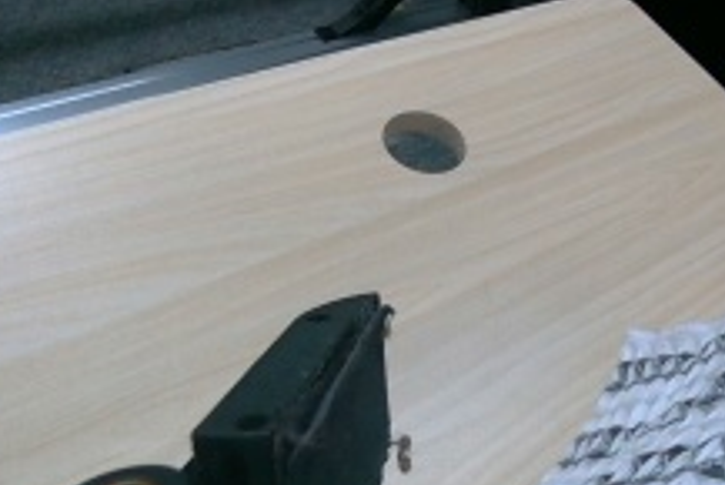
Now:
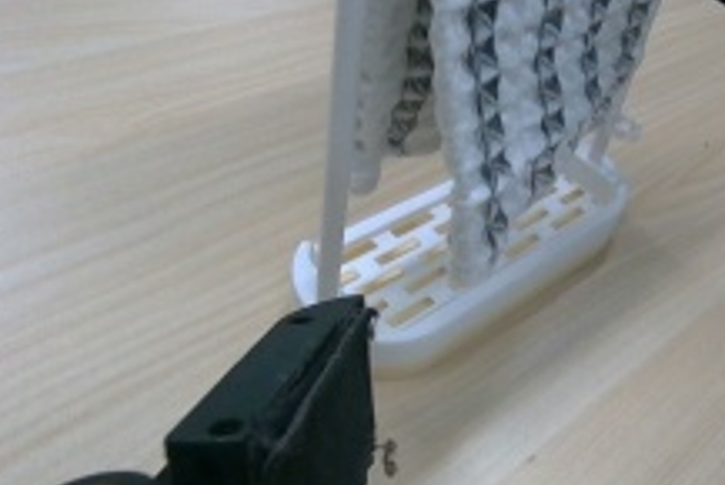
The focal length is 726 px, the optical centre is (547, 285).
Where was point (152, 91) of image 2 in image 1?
[217, 362]
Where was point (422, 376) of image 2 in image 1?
out of view
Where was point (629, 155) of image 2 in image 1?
hidden
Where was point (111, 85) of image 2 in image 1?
[175, 354]
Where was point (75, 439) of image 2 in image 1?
out of view
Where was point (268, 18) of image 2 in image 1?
[344, 235]
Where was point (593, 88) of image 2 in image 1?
out of view
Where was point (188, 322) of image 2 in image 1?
out of view
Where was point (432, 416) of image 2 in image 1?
out of view
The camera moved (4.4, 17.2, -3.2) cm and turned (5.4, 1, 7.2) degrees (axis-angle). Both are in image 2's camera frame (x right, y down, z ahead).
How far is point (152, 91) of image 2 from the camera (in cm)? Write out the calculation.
In image 1: (217, 362)
Lens distortion: small
Corrected for the turn = (217, 362) rotated by (-5.4, -1, -7.2) degrees = (213, 476)
Shift in y = 476 - 91 = 385 px
Pixels from centre = 476 - 285 = 191 px
Depth = (focal length * move down - pixels from centre * move ahead) / shift = (726 * 17.2 - 191 * (-3.2)) / 385 = (12487.2 - (-611.2)) / 385 = 13098.4 / 385 = 34.0 cm
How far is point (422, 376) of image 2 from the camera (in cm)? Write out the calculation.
In image 1: out of view, so can't triangulate
Depth by eye ~ 27.3 cm
